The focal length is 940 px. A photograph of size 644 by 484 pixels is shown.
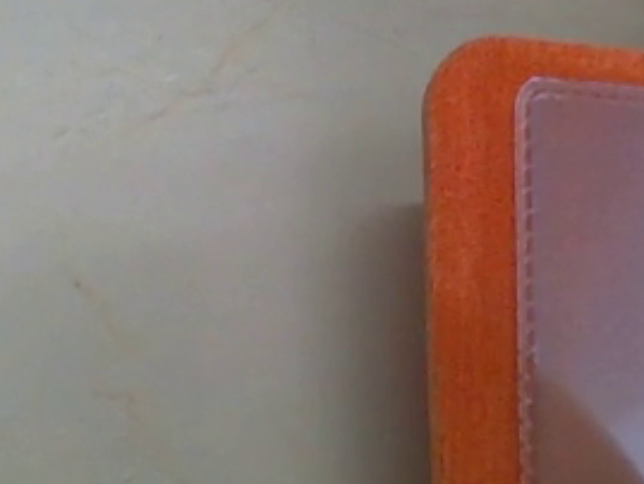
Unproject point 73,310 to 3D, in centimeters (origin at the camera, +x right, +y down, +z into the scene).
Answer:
(-2.6, 0.7, 9.8)

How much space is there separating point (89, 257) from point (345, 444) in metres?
0.035

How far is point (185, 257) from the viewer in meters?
0.101

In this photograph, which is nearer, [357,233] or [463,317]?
[463,317]

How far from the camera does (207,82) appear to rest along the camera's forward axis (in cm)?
10.4

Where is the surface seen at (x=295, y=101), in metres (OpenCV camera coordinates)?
(-0.003, -0.016, 0.106)

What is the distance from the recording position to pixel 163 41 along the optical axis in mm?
103

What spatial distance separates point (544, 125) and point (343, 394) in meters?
0.037

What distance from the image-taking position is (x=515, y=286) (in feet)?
0.287

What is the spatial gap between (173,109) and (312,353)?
31 mm

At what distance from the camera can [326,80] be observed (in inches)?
4.24

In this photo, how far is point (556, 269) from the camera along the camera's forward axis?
0.291 feet

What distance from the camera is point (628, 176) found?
91mm

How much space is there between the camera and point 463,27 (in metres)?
0.113

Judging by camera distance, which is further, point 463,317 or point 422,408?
point 422,408

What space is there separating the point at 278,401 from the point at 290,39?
4.0 centimetres

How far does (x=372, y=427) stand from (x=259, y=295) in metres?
0.019

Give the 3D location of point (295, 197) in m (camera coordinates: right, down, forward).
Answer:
(-0.003, -0.005, 0.105)

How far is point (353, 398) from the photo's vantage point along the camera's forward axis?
0.344ft
